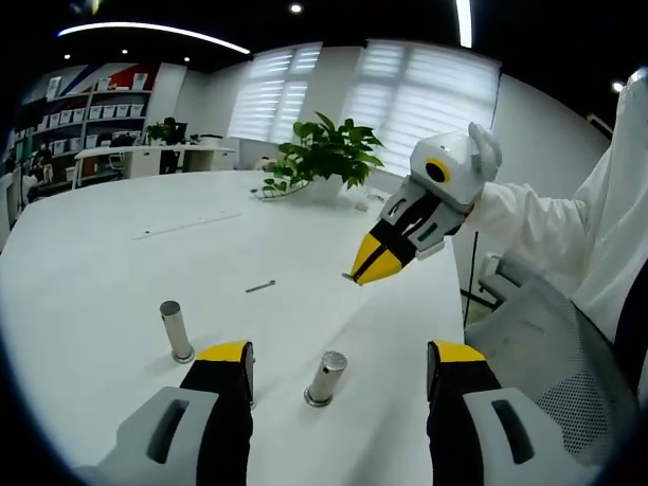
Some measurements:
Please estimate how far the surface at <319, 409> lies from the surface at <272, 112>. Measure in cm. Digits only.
362.4
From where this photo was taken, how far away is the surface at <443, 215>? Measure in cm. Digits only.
20.6
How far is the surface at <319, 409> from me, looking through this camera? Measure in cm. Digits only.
16.5
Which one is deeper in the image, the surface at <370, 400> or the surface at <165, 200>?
surface at <165, 200>
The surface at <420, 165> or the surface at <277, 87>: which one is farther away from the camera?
surface at <277, 87>
